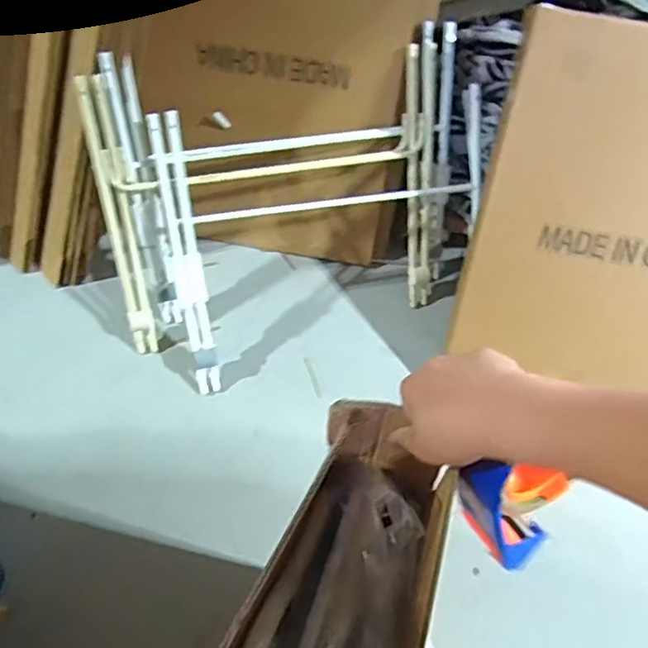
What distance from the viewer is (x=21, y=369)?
4.600 feet

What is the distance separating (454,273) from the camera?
5.026ft

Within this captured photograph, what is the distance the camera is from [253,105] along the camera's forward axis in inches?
56.34

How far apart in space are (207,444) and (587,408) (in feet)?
3.62

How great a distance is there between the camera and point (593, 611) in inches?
48.14

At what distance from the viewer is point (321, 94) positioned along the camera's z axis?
140.5cm

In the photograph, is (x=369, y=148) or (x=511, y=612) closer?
(x=511, y=612)

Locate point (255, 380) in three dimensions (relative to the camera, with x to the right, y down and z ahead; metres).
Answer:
(-0.160, 0.133, 1.408)

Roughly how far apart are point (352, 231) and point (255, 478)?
0.66 m

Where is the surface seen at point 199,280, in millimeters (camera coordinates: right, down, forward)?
(-272, -95, 1315)

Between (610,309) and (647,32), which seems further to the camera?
(610,309)

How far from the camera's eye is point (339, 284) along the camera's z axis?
1.58 m

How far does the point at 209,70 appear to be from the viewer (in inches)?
54.85

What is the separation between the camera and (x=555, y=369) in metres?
1.31

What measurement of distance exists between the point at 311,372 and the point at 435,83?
2.348 feet

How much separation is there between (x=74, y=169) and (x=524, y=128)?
0.98 meters

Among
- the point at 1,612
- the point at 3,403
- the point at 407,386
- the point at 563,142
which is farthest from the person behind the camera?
the point at 3,403

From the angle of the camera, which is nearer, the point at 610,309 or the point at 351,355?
the point at 610,309

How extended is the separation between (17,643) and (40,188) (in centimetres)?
97.3

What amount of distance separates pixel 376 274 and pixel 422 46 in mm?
552

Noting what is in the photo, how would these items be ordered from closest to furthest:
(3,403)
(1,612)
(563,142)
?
(1,612) → (563,142) → (3,403)

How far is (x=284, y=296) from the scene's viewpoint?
1516 mm

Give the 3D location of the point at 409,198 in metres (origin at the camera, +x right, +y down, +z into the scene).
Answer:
(0.206, -0.301, 1.445)
